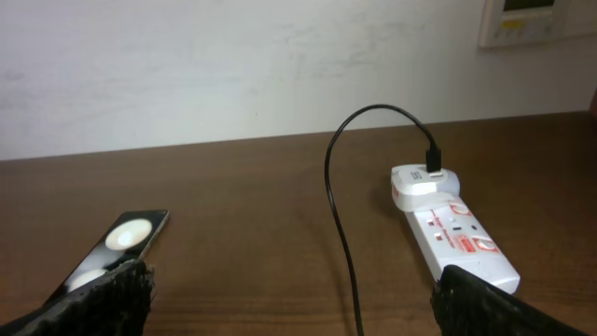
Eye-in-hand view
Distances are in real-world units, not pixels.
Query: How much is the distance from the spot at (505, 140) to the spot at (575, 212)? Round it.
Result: 8 in.
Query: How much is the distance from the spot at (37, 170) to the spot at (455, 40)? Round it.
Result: 33 in.
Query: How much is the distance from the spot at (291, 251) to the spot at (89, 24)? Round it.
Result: 21 in.
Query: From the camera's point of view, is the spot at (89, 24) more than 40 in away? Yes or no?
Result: No.
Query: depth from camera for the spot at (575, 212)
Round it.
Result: 14 in.
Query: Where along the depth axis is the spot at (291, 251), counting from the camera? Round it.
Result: 13 in.
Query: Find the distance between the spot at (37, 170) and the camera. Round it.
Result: 24 in.
